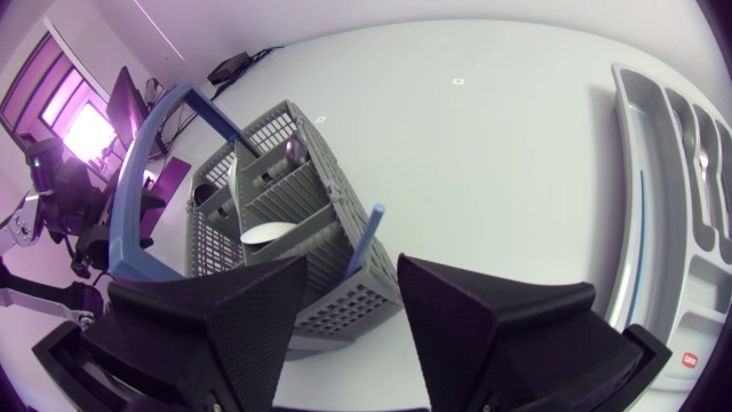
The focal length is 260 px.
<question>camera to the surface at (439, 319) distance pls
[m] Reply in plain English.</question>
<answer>The surface at (439, 319) appears at a camera distance of 0.073 m.</answer>
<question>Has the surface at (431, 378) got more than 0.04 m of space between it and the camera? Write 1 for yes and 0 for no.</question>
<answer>1</answer>
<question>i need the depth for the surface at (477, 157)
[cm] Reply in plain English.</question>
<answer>The distance from the camera to the surface at (477, 157) is 26.5 cm.</answer>
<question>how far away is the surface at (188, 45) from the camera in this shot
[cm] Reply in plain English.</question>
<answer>From the lens, the surface at (188, 45) is about 108.1 cm away.</answer>
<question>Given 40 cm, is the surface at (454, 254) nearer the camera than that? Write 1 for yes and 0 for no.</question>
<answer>1</answer>
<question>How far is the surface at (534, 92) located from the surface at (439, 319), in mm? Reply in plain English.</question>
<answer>The distance of the surface at (534, 92) from the surface at (439, 319) is about 349 mm.</answer>
